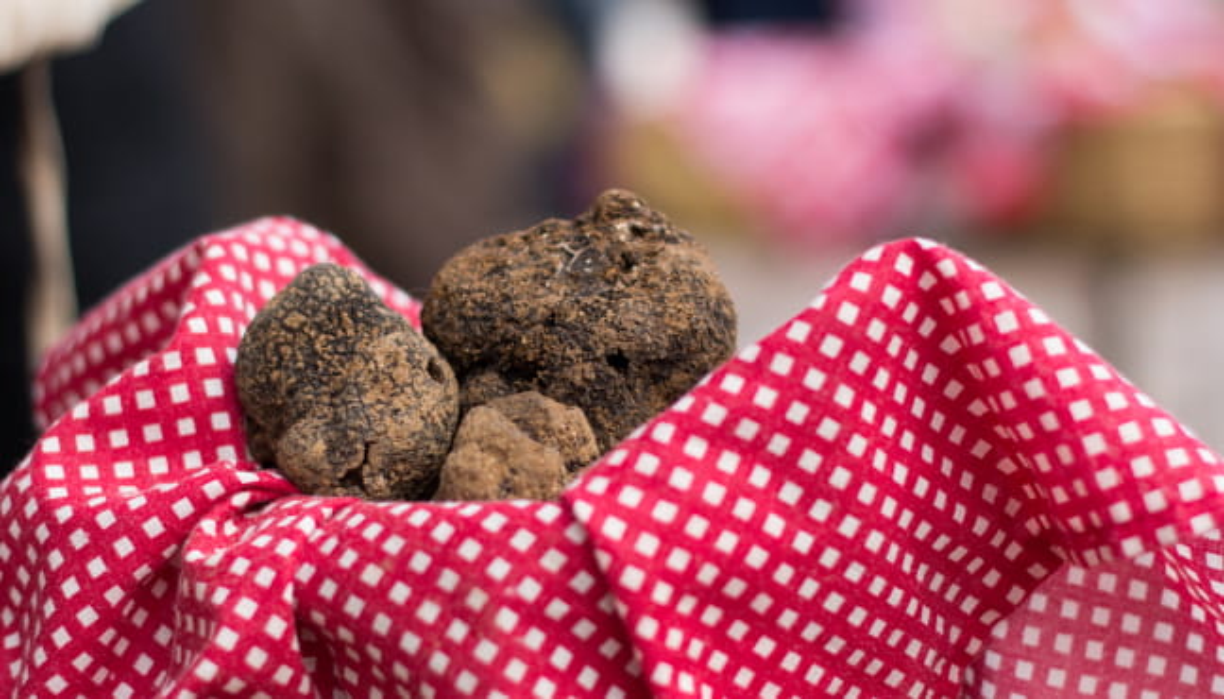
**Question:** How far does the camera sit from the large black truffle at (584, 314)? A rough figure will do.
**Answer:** roughly 55 cm

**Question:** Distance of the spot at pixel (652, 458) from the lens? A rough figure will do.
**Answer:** roughly 50 cm

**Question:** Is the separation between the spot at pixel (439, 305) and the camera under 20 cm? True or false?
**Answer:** false

